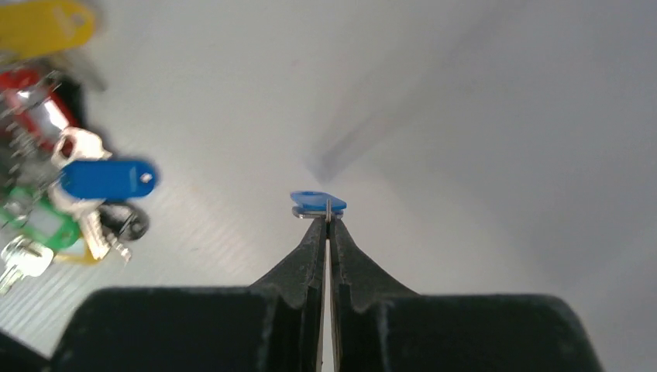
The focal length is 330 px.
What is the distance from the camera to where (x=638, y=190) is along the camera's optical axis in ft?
0.796

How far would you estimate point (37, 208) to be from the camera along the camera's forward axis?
19.0 cm

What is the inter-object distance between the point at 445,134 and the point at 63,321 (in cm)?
28.0

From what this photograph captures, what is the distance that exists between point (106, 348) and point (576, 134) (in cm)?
27.4

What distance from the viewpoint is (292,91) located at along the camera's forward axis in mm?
195

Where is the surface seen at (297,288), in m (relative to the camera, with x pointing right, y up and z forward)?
(-0.008, -0.023, 0.074)

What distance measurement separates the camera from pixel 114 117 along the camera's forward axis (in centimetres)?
18.7

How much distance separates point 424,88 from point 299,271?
0.515 feet

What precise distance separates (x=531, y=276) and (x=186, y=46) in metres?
0.285

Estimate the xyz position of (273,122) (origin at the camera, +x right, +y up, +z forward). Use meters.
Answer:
(-0.035, 0.038, 0.199)

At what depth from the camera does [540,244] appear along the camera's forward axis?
24.7 centimetres

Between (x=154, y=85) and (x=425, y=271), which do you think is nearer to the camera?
(x=154, y=85)

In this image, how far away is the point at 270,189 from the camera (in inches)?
8.28

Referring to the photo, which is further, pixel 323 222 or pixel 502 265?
pixel 502 265

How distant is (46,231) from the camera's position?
196mm

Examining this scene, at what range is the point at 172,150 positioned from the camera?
7.74 inches
